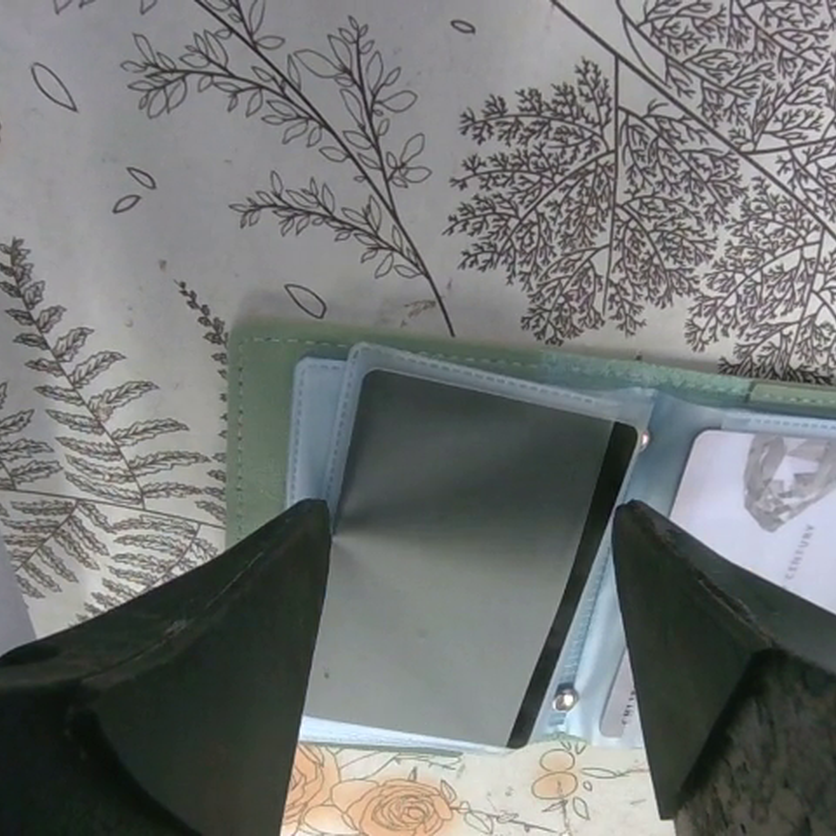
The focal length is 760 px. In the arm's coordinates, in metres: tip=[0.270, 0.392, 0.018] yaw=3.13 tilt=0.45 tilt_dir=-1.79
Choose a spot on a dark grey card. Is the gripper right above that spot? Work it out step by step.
Dark grey card: pixel (479, 471)
Going straight down, the gripper lands at: (468, 511)
Error right in the picture ≈ 0.002 m
Error up in the picture ≈ 0.009 m
Picture right, in the arm's axes = (cos(yaw), sin(yaw)) = (cos(3.13), sin(3.13)) = (-1.000, 0.012)
Picture up, in the arm's axes = (-sin(yaw), cos(yaw)) = (-0.012, -1.000)
Move = error right × picture right + error up × picture up = 0.002 × (-1.000, 0.012) + 0.009 × (-0.012, -1.000) = (-0.002, -0.009) m
Target = tip + move = (0.270, 0.392) + (-0.002, -0.009) = (0.268, 0.383) m
Length of the move = √((-0.002)² + (-0.009)²) = 0.009 m
Lined up (within 0.02 m)? 0.009 < 0.02, so yes
